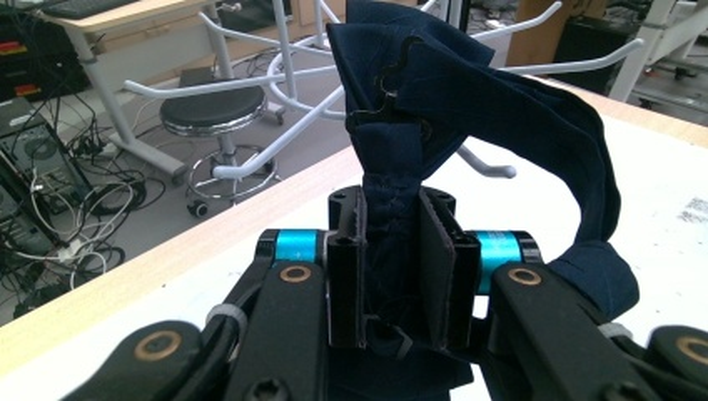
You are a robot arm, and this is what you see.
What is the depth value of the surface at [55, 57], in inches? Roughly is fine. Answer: Roughly 79 in
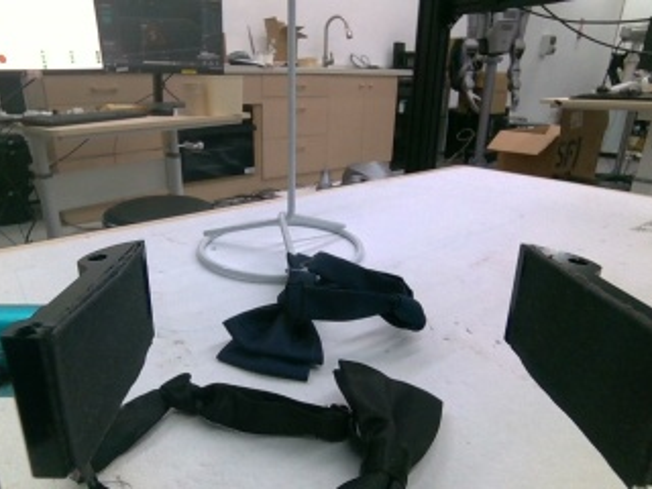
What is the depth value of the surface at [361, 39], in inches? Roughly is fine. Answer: Roughly 135 in
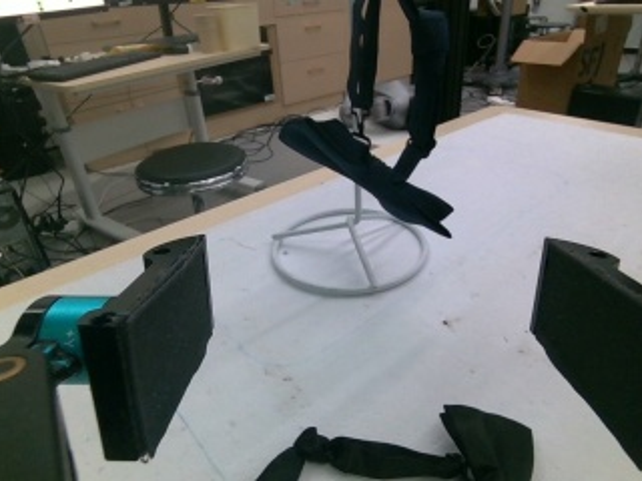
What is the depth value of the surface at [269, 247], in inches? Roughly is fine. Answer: Roughly 16 in
